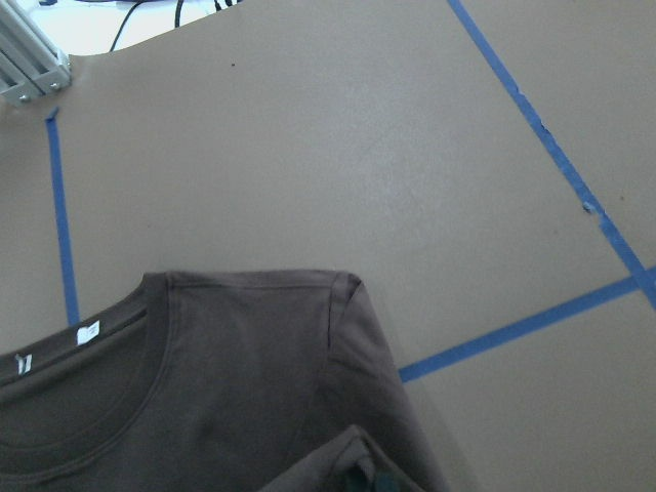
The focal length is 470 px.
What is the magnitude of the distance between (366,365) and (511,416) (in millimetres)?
97

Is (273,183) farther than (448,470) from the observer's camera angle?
Yes

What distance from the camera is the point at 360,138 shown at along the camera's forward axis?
40.1 cm

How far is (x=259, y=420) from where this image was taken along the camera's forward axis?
12.61 inches

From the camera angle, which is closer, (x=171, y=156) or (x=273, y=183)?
(x=273, y=183)

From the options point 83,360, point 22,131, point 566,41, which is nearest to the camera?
point 83,360

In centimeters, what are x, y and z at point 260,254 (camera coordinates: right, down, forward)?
(-5.4, 0.8, 37.2)

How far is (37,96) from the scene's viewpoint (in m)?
0.465

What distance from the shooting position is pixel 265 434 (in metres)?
0.316

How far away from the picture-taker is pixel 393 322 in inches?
13.14

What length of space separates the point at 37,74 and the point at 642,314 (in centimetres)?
53.9

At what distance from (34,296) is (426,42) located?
403mm

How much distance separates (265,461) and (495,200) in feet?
0.812

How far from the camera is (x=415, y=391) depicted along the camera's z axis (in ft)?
1.027

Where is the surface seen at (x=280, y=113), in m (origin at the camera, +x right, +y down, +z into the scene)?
(-0.044, -0.118, 0.425)

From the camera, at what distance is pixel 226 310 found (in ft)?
1.172

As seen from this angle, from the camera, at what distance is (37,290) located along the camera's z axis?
1.275 ft

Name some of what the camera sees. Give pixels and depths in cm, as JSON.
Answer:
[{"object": "collar", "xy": [62, 349], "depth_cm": 36.2}]
